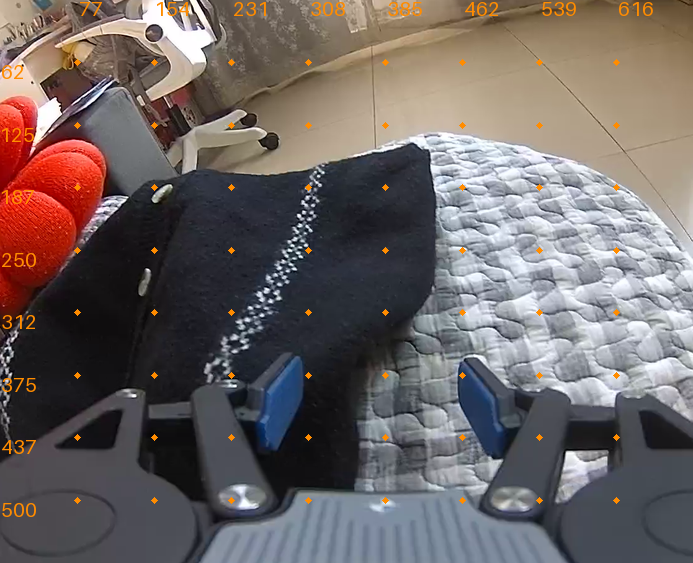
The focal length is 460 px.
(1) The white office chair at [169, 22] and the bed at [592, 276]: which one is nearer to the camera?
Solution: the bed
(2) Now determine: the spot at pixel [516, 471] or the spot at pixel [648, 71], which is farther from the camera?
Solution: the spot at pixel [648, 71]
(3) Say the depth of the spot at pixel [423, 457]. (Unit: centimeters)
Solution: 21.6 centimetres
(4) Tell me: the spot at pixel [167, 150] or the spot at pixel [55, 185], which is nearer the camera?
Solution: the spot at pixel [55, 185]
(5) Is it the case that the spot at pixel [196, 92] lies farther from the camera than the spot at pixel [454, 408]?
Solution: yes
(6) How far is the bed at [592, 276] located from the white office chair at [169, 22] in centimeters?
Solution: 126.5 centimetres
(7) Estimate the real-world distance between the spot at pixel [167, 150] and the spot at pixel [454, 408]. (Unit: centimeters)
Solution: 153.9 centimetres
